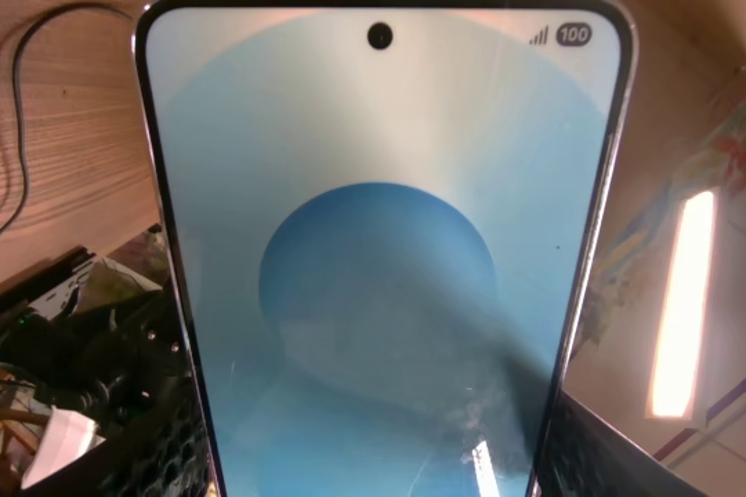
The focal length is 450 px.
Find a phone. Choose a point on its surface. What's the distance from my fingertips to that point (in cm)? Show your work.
Where the fingertips would meet: at (370, 408), depth: about 9.5 cm
Phone: at (381, 131), depth: about 6.6 cm
Forward = object depth - fingertip depth = 6.6 - 9.5 = -2.9 cm
Right of the fingertips: about 0.2 cm
Down from the fingertips: about -5.1 cm
Distance = sqrt(forward^2 + right^2 + down^2) = sqrt((-2.9)^2 + 0.2^2 + (-5.1)^2) = 5.9 cm
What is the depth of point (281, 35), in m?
0.06
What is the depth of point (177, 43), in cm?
6.1
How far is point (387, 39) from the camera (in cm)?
6.0
